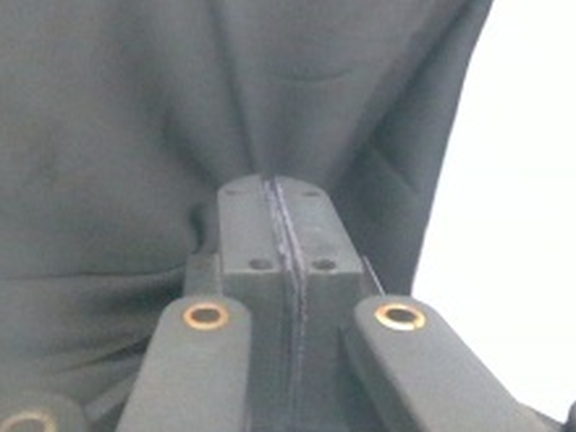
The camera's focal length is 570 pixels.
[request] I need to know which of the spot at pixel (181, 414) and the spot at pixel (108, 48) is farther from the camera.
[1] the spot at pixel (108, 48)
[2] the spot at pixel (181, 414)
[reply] 1
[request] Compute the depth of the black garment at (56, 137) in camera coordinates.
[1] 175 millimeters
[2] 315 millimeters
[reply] 1
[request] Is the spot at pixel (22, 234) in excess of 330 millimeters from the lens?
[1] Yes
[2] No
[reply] 2
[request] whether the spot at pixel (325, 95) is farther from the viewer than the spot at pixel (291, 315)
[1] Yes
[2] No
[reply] 1
